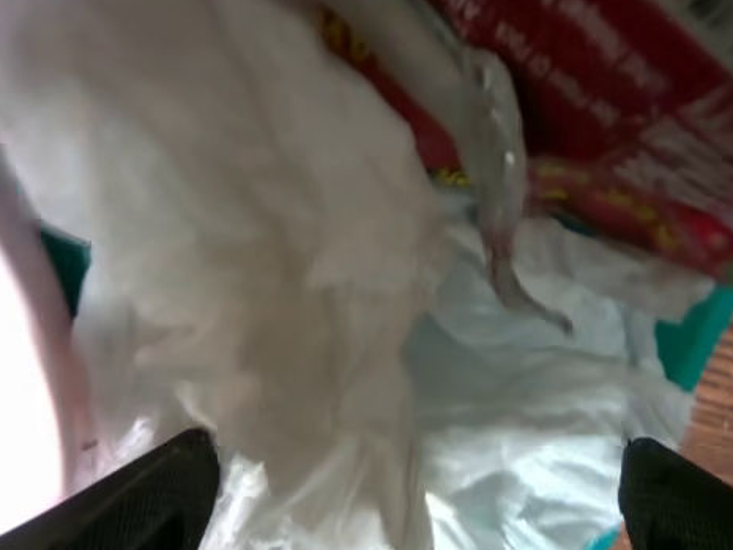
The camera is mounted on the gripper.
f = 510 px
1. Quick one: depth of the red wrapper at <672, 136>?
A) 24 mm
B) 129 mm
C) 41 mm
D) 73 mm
C) 41 mm
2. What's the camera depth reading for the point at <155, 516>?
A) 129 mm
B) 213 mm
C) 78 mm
C) 78 mm
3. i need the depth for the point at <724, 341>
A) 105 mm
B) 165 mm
A) 105 mm
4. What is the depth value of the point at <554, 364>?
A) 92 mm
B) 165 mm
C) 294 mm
A) 92 mm
